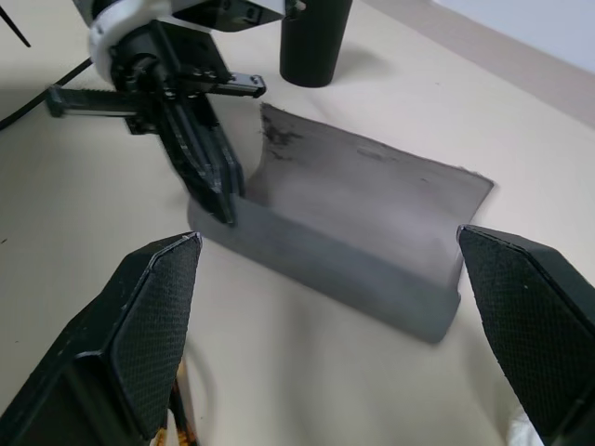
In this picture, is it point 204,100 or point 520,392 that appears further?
point 204,100

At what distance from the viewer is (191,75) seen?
0.183m

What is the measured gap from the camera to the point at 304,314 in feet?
0.648

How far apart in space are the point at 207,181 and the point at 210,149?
19 mm

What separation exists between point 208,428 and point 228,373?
0.082ft

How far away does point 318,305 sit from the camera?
0.663 feet

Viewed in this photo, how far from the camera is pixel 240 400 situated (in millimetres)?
164

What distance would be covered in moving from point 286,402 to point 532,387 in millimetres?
118

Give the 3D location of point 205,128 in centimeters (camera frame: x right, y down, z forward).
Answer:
(-4.6, -5.1, 19.7)

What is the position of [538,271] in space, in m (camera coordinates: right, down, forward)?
(0.048, 0.009, 0.070)

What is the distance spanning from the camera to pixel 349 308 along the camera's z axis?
203 millimetres

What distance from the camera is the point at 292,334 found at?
0.188 m

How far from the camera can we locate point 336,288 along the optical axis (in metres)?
0.202

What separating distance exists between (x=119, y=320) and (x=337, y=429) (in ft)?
0.436

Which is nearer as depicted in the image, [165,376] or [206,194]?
[165,376]

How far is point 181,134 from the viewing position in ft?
0.610

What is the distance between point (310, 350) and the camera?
18.3cm

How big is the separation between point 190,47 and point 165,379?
0.169 meters

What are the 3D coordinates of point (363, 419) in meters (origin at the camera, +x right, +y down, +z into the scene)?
(0.032, 0.088, 0.163)

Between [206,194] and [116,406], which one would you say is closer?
[116,406]
